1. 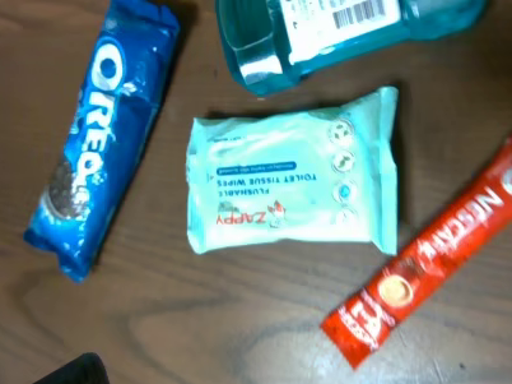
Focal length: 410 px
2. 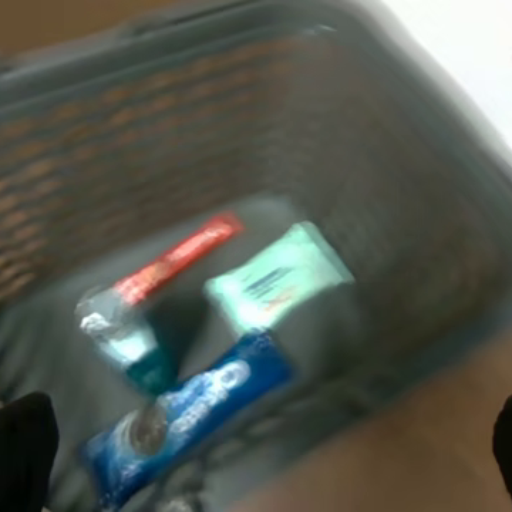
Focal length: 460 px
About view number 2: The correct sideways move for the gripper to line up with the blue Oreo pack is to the left.
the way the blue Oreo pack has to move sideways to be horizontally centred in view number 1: right.
